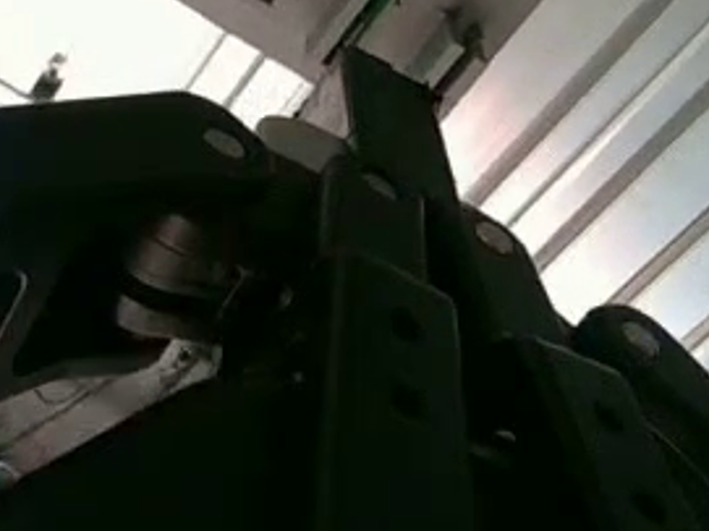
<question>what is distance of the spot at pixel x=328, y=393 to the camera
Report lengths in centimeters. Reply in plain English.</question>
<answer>The spot at pixel x=328, y=393 appears at a camera distance of 8.4 centimeters.</answer>
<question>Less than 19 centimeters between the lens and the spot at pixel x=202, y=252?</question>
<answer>Yes.</answer>
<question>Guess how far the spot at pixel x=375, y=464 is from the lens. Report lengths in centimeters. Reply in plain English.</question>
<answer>Relative to the camera, the spot at pixel x=375, y=464 sits at a depth of 7.9 centimeters.</answer>
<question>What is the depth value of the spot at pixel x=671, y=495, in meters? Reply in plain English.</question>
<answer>The distance from the camera to the spot at pixel x=671, y=495 is 0.093 meters.</answer>
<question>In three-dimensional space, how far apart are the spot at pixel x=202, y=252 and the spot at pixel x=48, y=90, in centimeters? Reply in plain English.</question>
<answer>The straight-line distance between the spot at pixel x=202, y=252 and the spot at pixel x=48, y=90 is 29.4 centimeters.</answer>
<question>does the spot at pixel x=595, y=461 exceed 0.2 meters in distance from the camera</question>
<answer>No.</answer>
